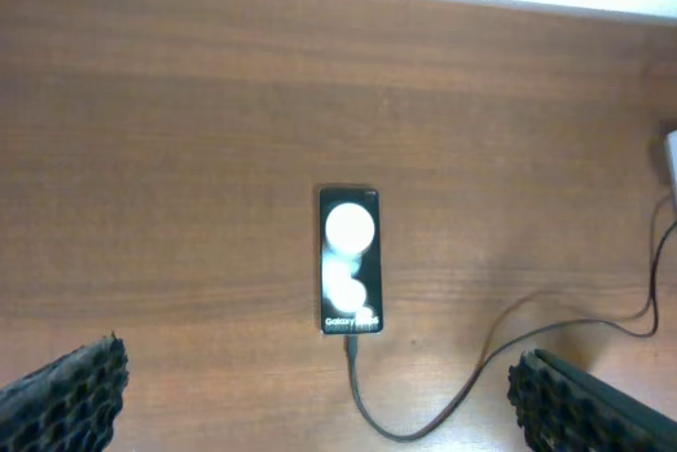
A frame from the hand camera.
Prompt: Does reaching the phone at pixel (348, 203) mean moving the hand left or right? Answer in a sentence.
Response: The lateral correction needed for the phone at pixel (348, 203) is to the right.

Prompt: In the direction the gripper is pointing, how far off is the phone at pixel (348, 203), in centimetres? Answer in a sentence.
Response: Ignoring sideways offset, the phone at pixel (348, 203) is ahead of the fingertips along the gripper's pointing direction by 37.3 centimetres.

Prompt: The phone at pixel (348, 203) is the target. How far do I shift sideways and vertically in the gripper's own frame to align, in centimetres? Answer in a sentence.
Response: In the gripper's frame, pointing the fingers straight at the phone at pixel (348, 203) calls for a shift of 2.4 centimetres to the right and 12.5 centimetres down.

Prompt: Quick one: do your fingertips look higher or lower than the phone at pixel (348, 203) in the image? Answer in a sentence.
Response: The fingertips are lower in the image.

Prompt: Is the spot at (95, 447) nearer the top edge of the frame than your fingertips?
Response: No.

